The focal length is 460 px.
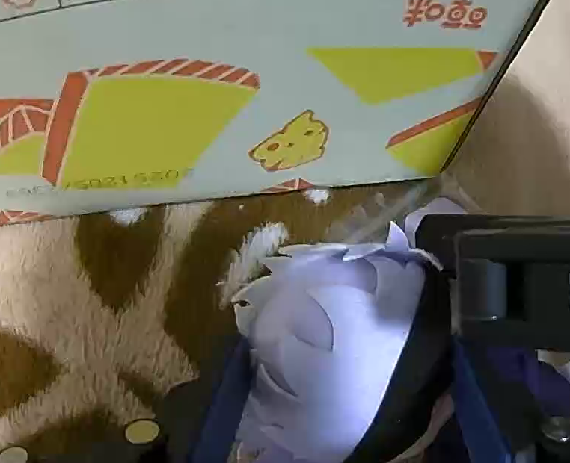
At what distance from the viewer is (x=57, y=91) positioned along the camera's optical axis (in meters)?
0.103

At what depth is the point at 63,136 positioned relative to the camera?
118 millimetres

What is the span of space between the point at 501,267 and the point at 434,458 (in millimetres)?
79

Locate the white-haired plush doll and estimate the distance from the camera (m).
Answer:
(333, 365), 0.104 m

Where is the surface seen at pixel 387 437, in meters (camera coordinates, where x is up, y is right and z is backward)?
(-0.051, 0.024, -0.103)

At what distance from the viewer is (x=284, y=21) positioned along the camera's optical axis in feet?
0.320

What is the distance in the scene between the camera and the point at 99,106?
11.1cm

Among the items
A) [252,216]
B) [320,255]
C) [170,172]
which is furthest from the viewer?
[252,216]

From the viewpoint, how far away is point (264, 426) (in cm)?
11.6

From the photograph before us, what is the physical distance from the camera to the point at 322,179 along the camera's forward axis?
16.3 cm

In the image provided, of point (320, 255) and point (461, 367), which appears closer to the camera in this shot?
point (461, 367)

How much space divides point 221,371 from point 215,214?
77mm

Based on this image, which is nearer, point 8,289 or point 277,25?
point 277,25

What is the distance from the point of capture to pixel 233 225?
6.49 inches

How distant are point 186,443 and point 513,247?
68 mm

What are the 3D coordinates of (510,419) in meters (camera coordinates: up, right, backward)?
(-0.036, 0.042, -0.075)

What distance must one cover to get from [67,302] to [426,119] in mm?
134

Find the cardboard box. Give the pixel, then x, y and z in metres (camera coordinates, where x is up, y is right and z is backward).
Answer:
(169, 74), at (0.038, -0.029, -0.106)

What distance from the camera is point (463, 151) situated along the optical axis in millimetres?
189
